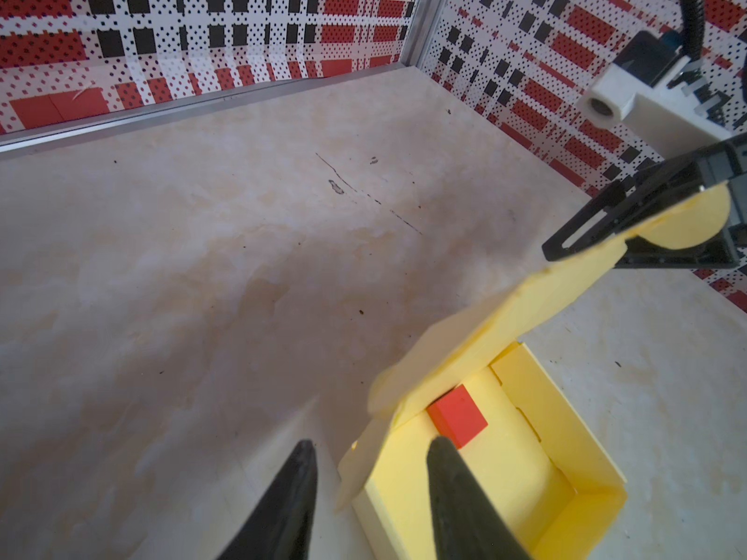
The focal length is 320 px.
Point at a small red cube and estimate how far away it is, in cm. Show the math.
Pixel: (458, 419)
Edges: (438, 430), (476, 406)
Apparent size = √((476 - 438)² + (430 - 406)²) = 45 px
Physical size ≈ 3.2 cm
Distance from the camera = focal length · physical size / apparent size = 320 · 3.2 / 45 = 22.8 cm
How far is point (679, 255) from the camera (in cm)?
19.5
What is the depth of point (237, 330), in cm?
21.9
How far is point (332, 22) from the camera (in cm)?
46.4
